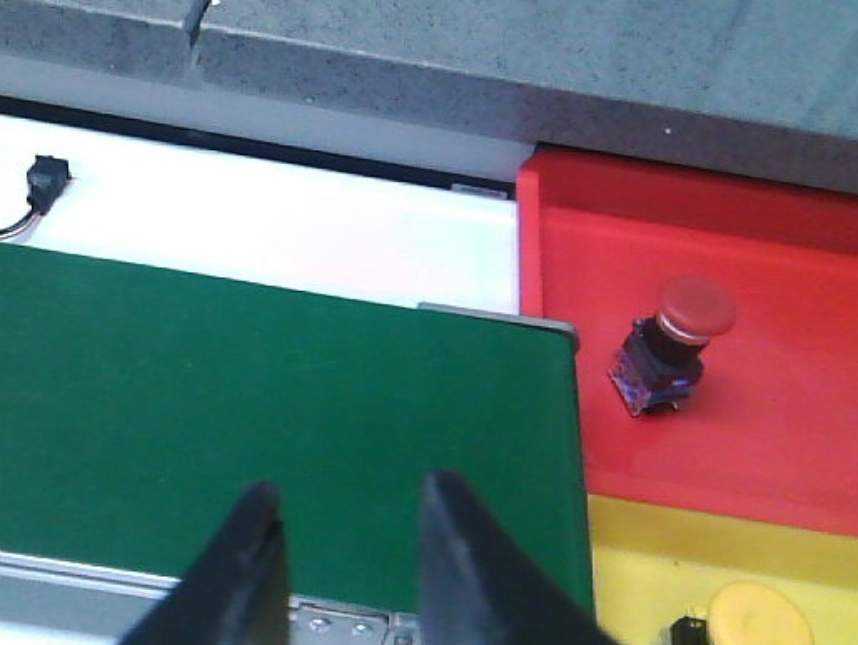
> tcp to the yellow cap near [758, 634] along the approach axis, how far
130mm.
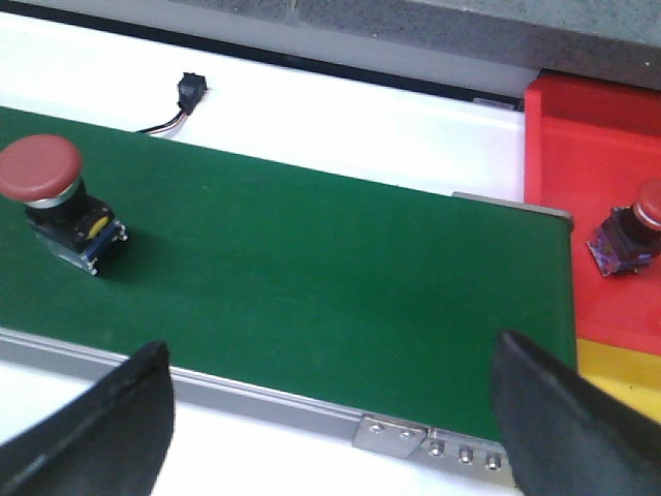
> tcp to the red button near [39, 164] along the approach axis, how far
129mm.
